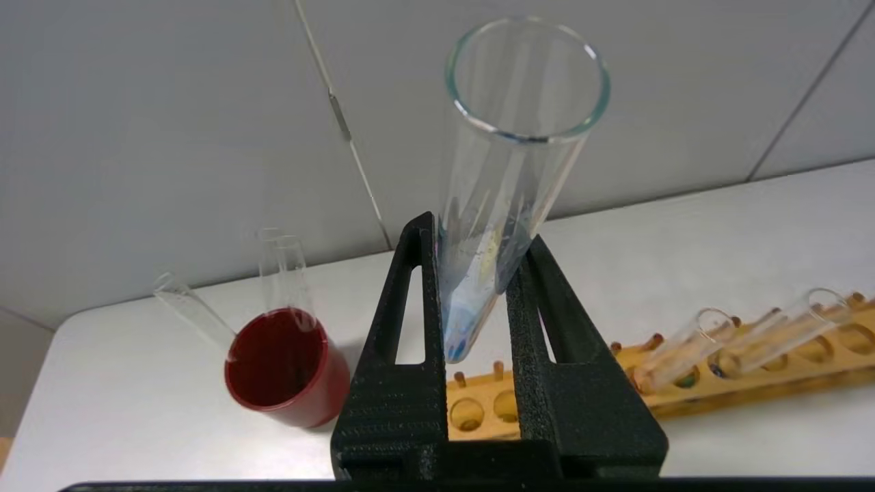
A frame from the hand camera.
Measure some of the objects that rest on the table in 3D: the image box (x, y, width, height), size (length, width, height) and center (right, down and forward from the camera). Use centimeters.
1. red cup: [225, 308, 124, 120], [8.3, 8.1, 9.4], [-12.1, 11.1, 38.3] cm

